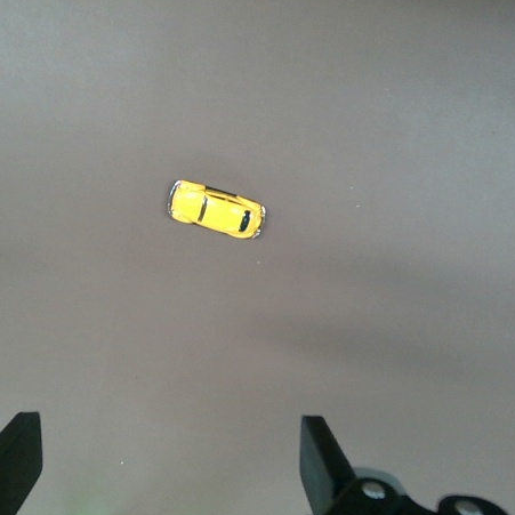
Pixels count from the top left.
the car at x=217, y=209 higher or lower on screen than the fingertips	Higher.
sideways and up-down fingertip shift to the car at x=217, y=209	Right 3 cm, up 8 cm.
